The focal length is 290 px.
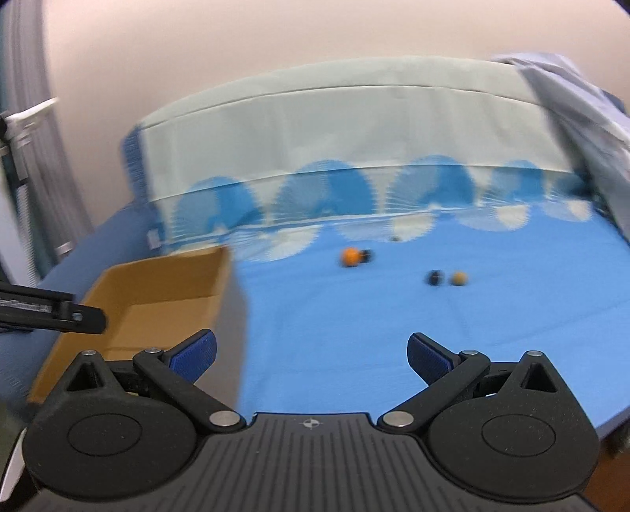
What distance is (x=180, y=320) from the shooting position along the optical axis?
51.0 cm

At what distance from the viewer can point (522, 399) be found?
0.177 feet

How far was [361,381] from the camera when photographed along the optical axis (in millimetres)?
386

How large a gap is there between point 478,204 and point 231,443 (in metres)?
0.879

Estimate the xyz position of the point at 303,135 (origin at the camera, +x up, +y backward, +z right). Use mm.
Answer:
(327, -702, -22)

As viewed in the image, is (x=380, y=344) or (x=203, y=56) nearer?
(x=380, y=344)

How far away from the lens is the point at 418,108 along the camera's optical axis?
2.179 ft

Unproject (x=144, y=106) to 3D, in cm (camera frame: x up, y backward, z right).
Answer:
(54.2, -78.5, -57.6)

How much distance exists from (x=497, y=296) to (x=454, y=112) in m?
0.515

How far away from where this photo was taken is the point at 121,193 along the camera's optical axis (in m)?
0.956

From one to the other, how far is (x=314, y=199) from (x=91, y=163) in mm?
922

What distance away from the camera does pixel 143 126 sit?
0.689 meters

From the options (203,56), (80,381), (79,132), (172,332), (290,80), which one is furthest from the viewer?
(79,132)

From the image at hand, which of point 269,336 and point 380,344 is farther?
point 269,336

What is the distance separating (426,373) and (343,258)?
1.673ft

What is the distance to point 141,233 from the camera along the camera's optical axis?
0.700 m

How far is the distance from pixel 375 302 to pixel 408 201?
371 mm

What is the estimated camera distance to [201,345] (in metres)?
0.113

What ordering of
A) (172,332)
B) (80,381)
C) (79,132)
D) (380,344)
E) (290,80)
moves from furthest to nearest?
(79,132) > (290,80) > (172,332) > (380,344) > (80,381)

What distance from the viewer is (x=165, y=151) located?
71.2 centimetres

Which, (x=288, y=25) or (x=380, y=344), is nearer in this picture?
(x=380, y=344)

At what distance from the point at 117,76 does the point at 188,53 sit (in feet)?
0.971

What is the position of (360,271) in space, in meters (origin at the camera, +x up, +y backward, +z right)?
(-0.015, -0.598, 0.099)
